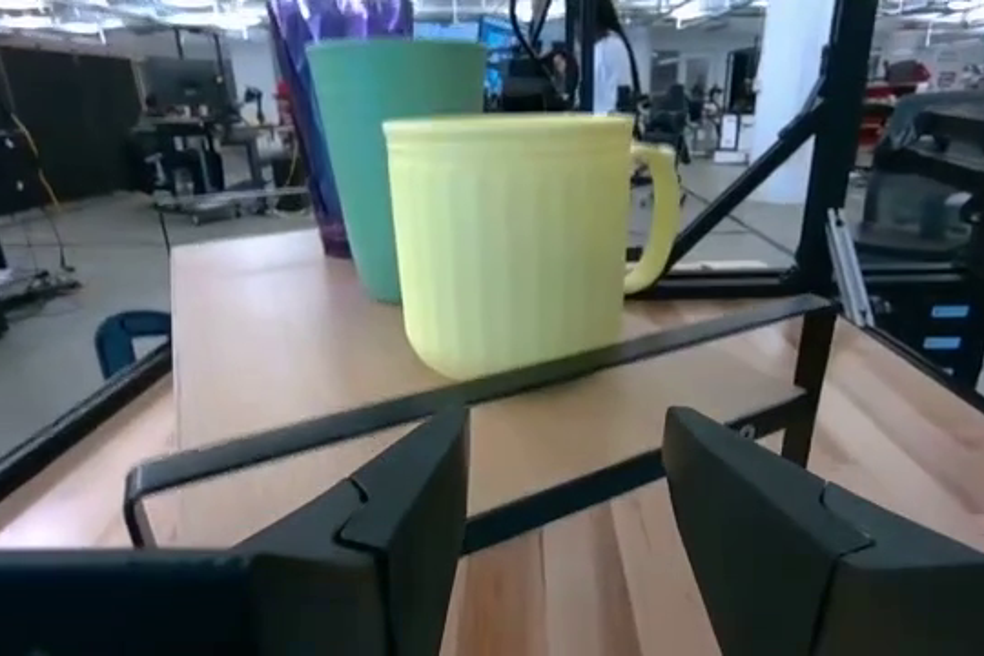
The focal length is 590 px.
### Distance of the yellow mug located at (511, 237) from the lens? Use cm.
Close to 17.1 centimeters.

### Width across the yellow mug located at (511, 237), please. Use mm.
It's about 74 millimeters across.

